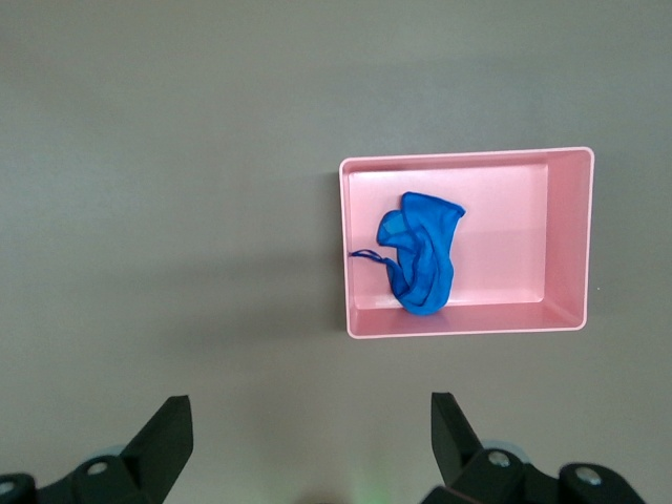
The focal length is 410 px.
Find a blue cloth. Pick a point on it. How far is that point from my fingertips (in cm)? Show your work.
Where the fingertips would meet: pixel (311, 401), depth ≈ 16.4 cm
Blue cloth: pixel (418, 230), depth ≈ 59.9 cm
Forward = object depth - fingertip depth = 59.9 - 16.4 = 43.5 cm
Right of the fingertips ≈ 12.9 cm
Down from the fingertips ≈ -9.4 cm
Distance = √(forward² + right² + down²) = √(43.5² + 12.9² + (-9.4)²) = 46.3 cm
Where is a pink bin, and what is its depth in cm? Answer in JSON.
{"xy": [519, 252], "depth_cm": 63.0}
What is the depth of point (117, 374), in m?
0.682
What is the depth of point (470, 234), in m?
0.628
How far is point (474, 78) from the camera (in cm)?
58.9
